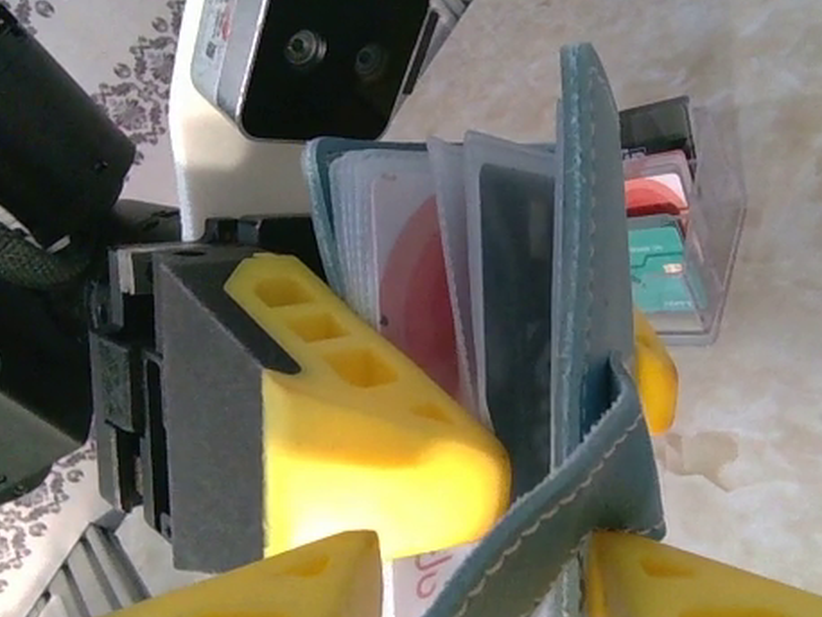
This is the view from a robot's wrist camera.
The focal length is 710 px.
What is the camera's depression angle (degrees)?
34
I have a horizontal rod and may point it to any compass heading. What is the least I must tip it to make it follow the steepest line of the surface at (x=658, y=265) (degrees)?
58
